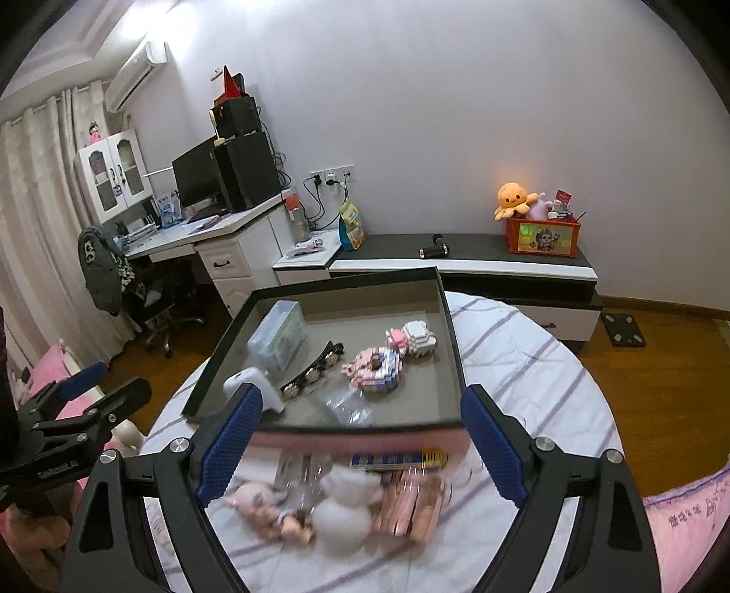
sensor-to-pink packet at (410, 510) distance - 157 mm
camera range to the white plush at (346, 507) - 169 mm
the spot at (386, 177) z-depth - 1250 mm
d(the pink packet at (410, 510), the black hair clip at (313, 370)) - 195 mm
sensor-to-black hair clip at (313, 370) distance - 315 mm
